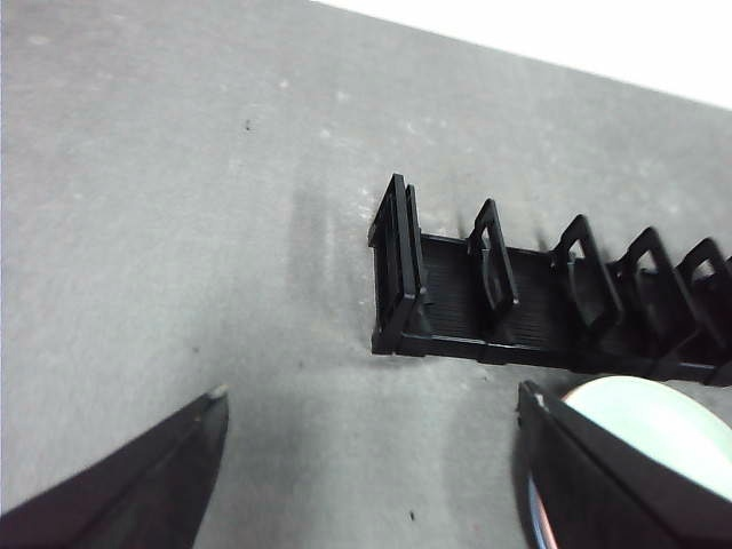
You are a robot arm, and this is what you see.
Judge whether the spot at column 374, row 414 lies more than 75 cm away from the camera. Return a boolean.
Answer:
false
